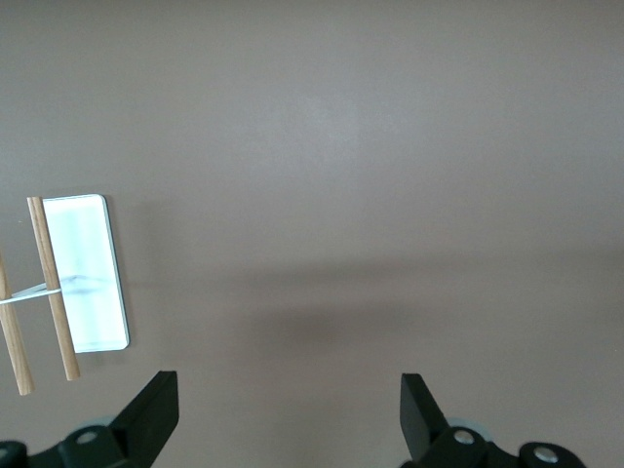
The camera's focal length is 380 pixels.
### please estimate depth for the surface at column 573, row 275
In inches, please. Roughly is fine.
22in

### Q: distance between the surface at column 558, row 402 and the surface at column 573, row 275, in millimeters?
212mm

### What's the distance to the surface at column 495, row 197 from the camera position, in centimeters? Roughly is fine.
55cm

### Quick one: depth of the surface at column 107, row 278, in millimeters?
589mm

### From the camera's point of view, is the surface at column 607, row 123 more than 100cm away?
no

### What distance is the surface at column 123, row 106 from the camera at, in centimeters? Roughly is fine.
55cm

